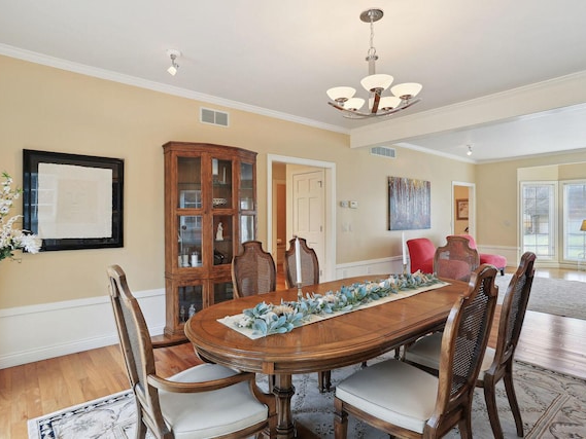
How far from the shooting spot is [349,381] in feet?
5.68

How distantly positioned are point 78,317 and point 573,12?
4.78 m

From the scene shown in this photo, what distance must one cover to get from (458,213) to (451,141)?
4095 mm

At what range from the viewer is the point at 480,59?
3100 millimetres

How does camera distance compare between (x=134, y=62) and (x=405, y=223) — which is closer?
(x=134, y=62)

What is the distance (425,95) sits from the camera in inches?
156

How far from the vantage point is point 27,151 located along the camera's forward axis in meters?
2.89

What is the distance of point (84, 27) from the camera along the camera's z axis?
2526 millimetres

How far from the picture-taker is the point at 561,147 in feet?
23.5

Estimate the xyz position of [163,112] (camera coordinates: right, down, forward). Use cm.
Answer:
(-144, -119, 368)

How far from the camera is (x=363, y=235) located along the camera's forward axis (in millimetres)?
5886

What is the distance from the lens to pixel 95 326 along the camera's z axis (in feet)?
10.7

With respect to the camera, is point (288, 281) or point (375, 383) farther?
point (288, 281)

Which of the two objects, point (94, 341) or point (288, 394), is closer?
point (288, 394)

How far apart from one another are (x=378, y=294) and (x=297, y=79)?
7.82 feet

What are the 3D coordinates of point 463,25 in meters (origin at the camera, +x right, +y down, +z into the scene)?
(1.29, -1.47, 2.55)

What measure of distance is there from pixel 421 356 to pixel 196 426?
145cm

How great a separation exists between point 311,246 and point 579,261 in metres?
6.87

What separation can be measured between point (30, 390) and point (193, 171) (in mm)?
2312

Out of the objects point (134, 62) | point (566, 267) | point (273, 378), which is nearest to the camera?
point (273, 378)

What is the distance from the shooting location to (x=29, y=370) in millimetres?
2803

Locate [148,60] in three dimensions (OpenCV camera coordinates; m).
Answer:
(-1.33, -1.47, 3.06)

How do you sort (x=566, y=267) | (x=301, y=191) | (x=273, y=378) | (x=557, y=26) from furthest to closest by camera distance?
(x=566, y=267)
(x=301, y=191)
(x=557, y=26)
(x=273, y=378)
